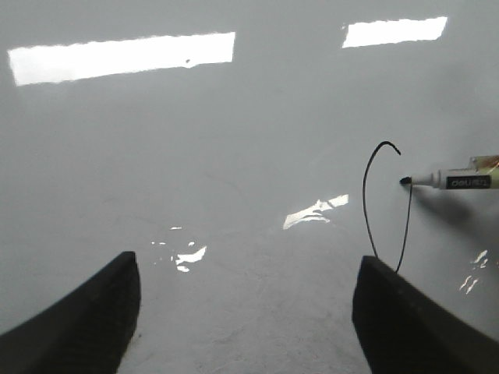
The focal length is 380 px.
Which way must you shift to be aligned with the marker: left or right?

Should be right.

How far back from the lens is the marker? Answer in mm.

The camera is 269 mm from the marker.

